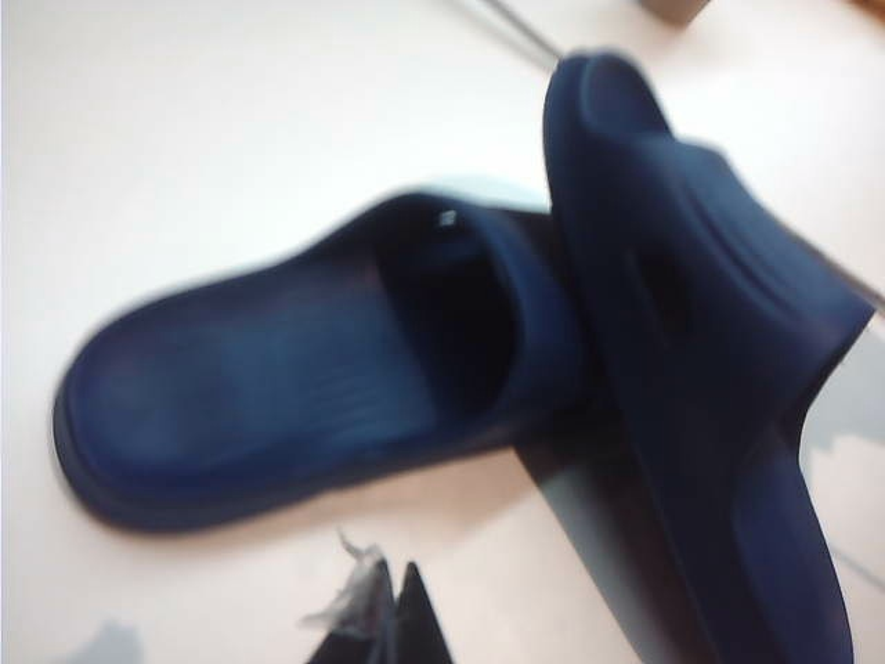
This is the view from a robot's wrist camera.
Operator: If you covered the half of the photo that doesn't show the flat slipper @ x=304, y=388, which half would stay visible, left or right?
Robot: left
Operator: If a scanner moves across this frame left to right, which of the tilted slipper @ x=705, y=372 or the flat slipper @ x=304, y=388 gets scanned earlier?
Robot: the flat slipper
